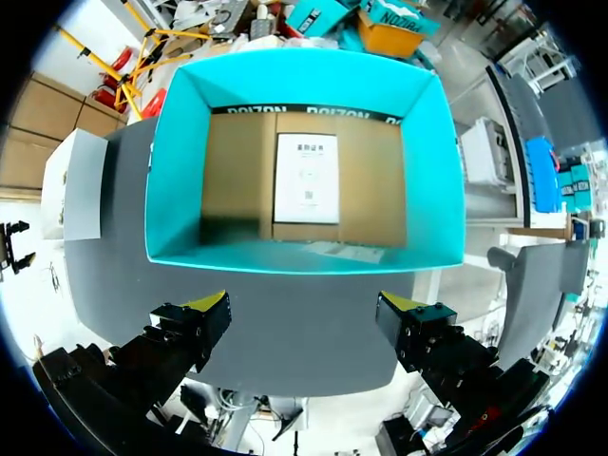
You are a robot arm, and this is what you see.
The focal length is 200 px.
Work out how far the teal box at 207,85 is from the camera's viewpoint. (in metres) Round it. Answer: It's about 0.25 metres away.
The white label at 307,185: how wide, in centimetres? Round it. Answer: Looks like 11 centimetres.
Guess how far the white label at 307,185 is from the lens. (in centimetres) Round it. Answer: 35 centimetres or so.
